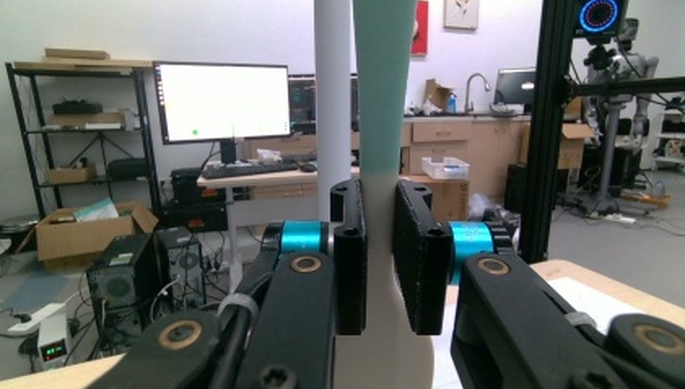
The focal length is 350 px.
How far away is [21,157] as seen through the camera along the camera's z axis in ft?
8.359

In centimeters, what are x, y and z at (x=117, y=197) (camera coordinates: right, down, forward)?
(-178.0, 2.6, 278.9)

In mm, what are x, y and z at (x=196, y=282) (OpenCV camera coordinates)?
(-698, 419, 1681)

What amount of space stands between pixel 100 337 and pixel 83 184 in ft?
5.445

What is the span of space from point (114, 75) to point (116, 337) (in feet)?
6.753

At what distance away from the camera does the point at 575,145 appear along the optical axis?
115.26 inches

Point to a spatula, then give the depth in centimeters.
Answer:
(381, 103), 8.7 centimeters

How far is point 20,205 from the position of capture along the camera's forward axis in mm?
2597

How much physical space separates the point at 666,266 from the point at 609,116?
5.280 feet

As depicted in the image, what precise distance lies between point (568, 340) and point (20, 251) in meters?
3.343

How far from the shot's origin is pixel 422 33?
3276 mm

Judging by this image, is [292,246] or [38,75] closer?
[292,246]

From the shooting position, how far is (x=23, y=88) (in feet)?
8.199

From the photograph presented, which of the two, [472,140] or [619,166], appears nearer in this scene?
[472,140]

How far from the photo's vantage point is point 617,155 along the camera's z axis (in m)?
3.388

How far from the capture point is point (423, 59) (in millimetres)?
3342

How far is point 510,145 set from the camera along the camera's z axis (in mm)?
3290

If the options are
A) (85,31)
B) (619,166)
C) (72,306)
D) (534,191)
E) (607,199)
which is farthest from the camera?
(619,166)
